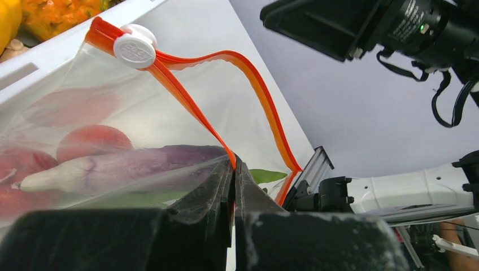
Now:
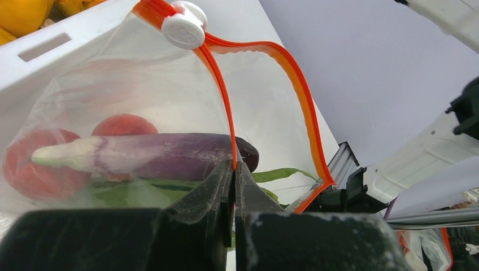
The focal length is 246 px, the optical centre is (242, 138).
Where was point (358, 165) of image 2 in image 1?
[334, 169]
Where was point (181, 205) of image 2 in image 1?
on the gripper
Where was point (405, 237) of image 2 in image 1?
hidden
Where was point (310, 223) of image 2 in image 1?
on the gripper
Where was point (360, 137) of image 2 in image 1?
[334, 141]
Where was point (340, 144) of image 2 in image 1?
[316, 149]
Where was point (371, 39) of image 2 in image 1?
hidden
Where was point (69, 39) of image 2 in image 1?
[36, 68]
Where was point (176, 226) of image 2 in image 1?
on the gripper
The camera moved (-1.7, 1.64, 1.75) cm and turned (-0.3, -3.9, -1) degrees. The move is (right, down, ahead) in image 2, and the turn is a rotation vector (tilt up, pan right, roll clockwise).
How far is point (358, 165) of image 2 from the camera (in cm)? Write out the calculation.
Same point in image 1: (334, 169)
Lens distortion: small
Corrected for the turn = (334, 169) rotated by (0.3, 3.9, 1) degrees = (353, 170)
Shift in x = 353 - 358 = -5 px, too small to triangulate
Depth ≈ 84.2 cm
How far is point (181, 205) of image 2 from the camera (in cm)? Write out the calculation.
Same point in image 1: it moves with the camera, so can't triangulate
Depth ≈ 8.0 cm
